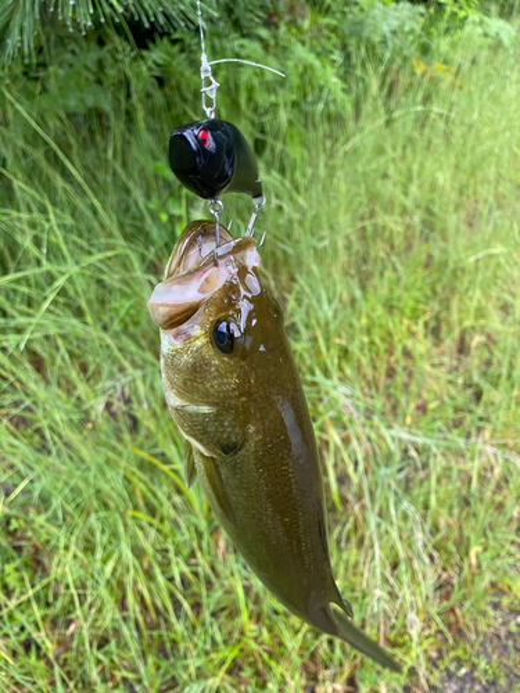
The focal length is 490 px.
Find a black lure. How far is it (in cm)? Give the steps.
Location: (214, 160)
Opposite edges: (171, 135), (261, 187)
Apparent size = √((261 − 171)² + (187 − 135)²) = 104 px
Physical size ≈ 5.2 cm
Distance from the camera = focal length × physical size ÷ apparent size = 490 × 5.2 ÷ 104 = 24.5 cm
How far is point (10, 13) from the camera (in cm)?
35.0
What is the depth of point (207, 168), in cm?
24.2
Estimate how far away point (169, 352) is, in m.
0.300
